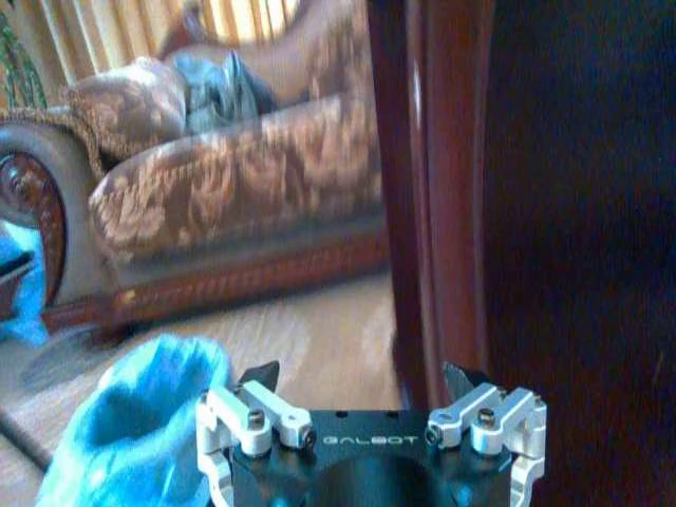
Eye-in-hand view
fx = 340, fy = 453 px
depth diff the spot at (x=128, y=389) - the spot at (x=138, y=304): -0.58 m.
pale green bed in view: 0.
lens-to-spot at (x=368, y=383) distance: 0.86 m.
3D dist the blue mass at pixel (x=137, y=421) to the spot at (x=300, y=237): 0.64 m.
